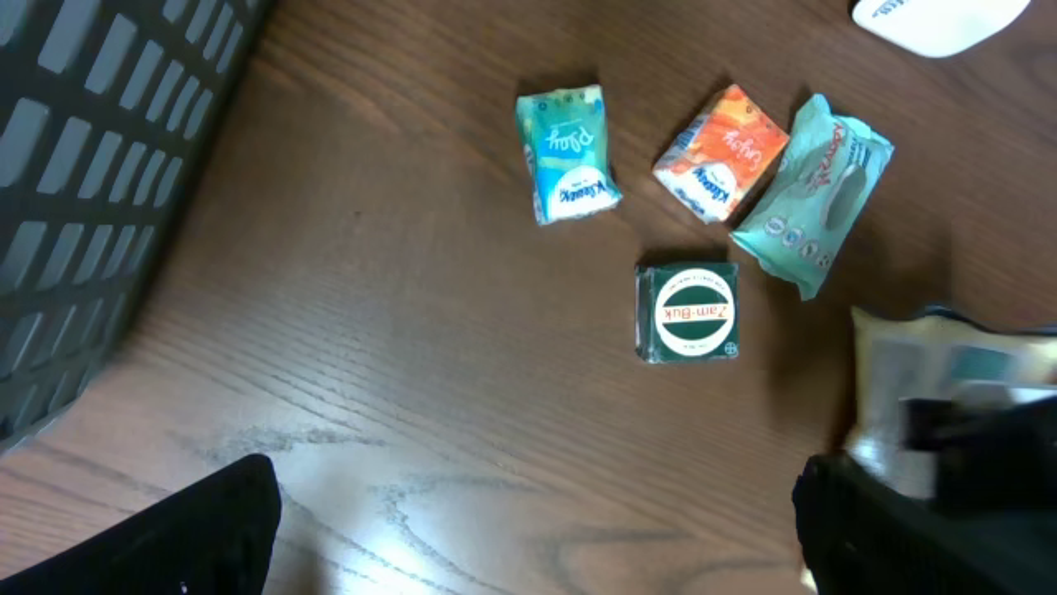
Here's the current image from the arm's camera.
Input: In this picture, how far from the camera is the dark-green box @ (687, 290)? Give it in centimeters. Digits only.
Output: 34.0
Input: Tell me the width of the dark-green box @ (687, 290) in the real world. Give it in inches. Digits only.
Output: 2.6
